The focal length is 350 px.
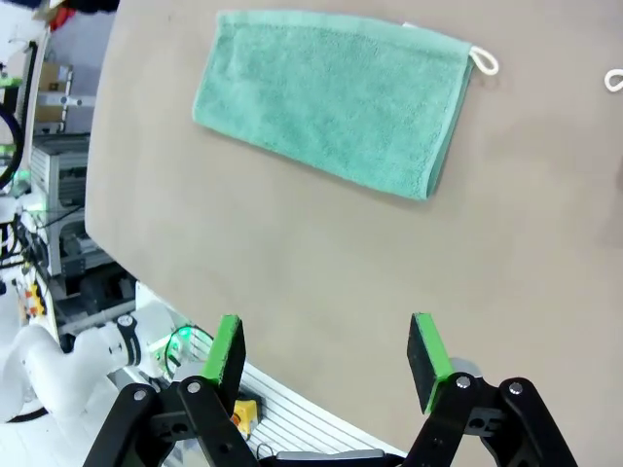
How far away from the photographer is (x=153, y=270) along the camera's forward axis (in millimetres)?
608

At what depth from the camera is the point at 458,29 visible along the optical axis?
291 millimetres

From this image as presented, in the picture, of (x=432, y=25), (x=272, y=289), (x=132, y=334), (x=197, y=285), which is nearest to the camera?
(x=432, y=25)

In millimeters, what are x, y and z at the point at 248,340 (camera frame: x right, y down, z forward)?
(-95, 145, 503)

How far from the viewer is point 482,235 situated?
318mm

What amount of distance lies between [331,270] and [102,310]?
184.5cm

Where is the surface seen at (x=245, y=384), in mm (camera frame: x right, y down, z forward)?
(-152, 321, 742)

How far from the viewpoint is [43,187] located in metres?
1.307

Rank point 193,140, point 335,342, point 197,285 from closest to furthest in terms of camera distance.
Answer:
point 335,342 → point 193,140 → point 197,285

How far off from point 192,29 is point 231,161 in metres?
0.246

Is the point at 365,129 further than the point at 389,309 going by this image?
No

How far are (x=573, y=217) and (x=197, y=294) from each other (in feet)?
1.727

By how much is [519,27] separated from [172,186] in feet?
1.735

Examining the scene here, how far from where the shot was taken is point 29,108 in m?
1.032

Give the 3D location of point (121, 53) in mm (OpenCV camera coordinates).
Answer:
(-402, -396, 589)

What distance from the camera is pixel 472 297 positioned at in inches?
13.03

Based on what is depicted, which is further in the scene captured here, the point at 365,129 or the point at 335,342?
the point at 335,342

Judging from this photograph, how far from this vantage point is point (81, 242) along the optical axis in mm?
1518

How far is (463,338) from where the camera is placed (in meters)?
0.341

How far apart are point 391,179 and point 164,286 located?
0.452 m

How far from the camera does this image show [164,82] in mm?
521

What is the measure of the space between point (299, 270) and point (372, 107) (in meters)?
0.212

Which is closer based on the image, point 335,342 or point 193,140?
point 335,342
